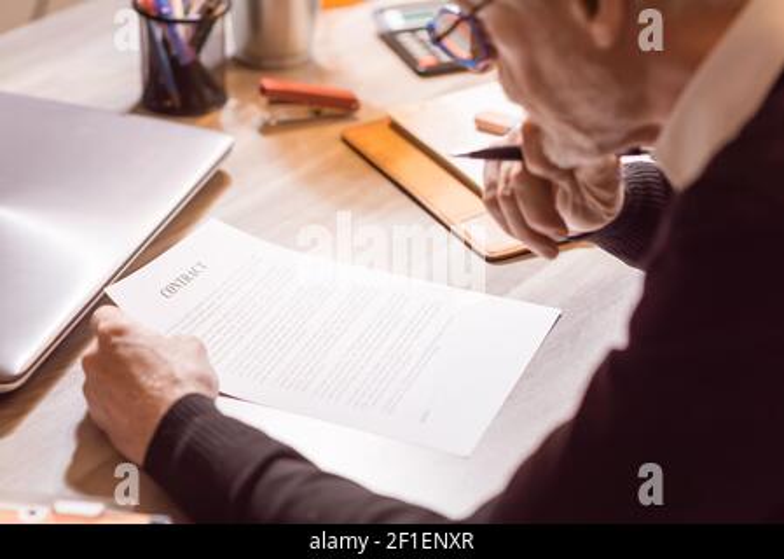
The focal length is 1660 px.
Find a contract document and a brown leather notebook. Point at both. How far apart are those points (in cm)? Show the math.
Contract document: at (341, 338), depth ≈ 117.0 cm
Brown leather notebook: at (433, 189), depth ≈ 136.7 cm
Gap across the image ≈ 13.5 cm
Depth gap = 136.7 - 117.0 = 19.7 cm
Total distance = sqrt(gap across the image^2 + depth gap^2) = sqrt(13.5^2 + 19.7^2) = 23.9 cm
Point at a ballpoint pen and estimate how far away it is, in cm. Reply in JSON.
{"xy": [519, 154], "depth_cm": 117.1}
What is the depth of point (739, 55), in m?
0.92
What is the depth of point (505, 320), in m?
1.21
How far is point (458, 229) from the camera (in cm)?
131.7
